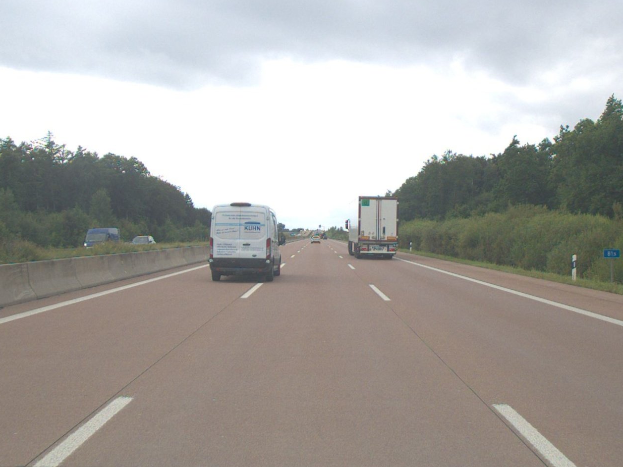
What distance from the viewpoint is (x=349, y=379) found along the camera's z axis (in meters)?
8.47

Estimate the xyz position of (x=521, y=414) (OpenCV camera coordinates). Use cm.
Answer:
(182, 150, 689)

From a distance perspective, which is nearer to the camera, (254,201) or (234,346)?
(234,346)

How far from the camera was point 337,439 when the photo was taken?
6.04 meters

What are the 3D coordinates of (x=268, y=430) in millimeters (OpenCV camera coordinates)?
(-338, 1481, 6339)

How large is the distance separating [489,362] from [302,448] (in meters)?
4.67

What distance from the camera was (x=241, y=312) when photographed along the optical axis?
1578cm

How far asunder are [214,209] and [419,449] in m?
18.3

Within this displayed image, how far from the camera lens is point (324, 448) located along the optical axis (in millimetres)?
5822

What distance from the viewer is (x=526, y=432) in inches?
247

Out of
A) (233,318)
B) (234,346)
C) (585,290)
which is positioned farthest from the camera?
(585,290)

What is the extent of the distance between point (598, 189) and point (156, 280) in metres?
61.7

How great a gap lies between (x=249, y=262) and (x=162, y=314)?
8.13 m

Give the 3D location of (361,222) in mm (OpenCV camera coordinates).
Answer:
(3124, -648, 50330)

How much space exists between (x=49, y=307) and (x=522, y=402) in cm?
1168

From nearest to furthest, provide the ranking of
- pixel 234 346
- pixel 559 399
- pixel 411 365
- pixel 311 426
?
pixel 311 426
pixel 559 399
pixel 411 365
pixel 234 346

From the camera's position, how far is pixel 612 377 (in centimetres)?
867

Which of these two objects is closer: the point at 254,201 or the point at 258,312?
the point at 258,312

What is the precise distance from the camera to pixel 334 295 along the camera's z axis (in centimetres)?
1986

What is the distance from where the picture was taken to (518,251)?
49.3m

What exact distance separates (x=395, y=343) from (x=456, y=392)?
3434 millimetres

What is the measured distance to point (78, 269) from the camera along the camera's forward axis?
22.0 m
